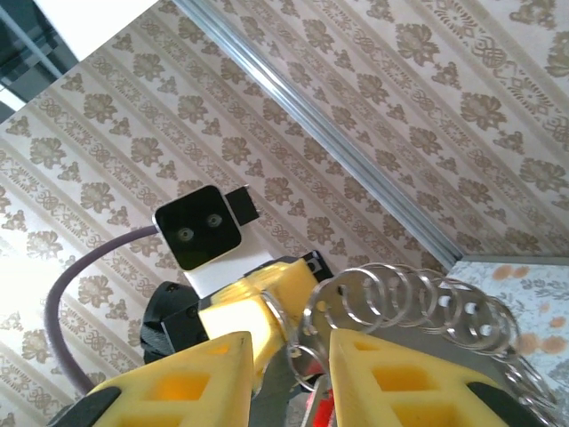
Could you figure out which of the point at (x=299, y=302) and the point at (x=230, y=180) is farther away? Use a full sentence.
Comparing the point at (x=299, y=302) with the point at (x=230, y=180), the object at greater depth is the point at (x=230, y=180).
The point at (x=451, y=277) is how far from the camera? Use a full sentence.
In this image, the depth of the point at (x=451, y=277) is roughly 78.7 centimeters.
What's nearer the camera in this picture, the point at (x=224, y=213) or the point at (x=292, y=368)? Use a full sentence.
In the comparison between the point at (x=224, y=213) and the point at (x=292, y=368), the closer to the camera is the point at (x=292, y=368).
